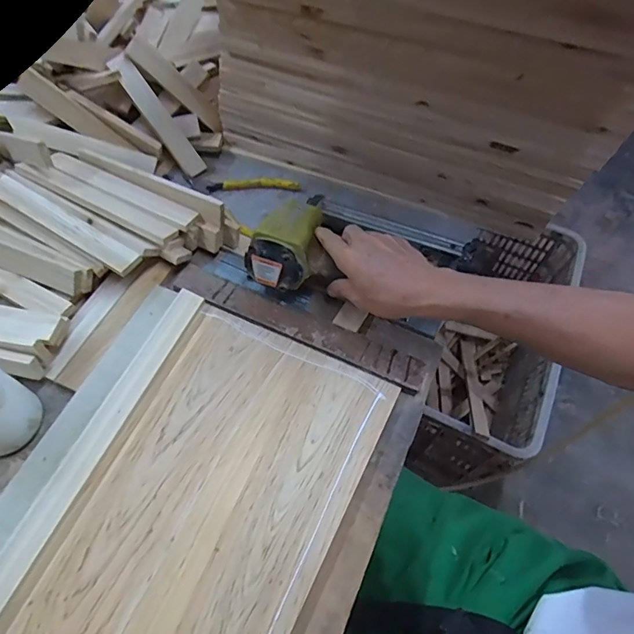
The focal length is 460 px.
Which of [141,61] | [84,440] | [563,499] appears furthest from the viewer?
[563,499]

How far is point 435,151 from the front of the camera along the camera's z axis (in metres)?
0.515

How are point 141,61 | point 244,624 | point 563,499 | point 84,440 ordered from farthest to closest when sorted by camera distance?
point 563,499, point 141,61, point 84,440, point 244,624

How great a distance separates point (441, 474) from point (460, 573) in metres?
0.643

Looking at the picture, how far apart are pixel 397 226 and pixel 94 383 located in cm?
36.5

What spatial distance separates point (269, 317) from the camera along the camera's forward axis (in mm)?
478

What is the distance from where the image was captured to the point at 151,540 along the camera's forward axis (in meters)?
0.365

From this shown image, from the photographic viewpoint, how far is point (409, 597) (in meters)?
0.426

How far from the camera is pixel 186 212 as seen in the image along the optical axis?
0.506 m

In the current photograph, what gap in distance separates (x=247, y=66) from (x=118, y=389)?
0.384m

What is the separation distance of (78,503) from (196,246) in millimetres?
281

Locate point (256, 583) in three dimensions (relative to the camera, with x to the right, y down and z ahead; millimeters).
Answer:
(-47, 207, 355)

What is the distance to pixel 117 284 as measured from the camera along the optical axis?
0.494 metres

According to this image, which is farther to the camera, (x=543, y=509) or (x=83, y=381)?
(x=543, y=509)

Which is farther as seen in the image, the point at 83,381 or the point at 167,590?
the point at 83,381

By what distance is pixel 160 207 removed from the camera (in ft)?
1.671

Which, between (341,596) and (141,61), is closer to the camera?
(341,596)

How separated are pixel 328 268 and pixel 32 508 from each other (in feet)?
1.084

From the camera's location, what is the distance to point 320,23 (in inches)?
17.73

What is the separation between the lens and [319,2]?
1.405 feet

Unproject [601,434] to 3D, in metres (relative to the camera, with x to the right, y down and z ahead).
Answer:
(0.694, 0.287, 1.114)

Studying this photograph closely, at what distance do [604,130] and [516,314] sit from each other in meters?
0.217

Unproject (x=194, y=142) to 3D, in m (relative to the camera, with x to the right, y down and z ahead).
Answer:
(-0.164, -0.233, 0.612)
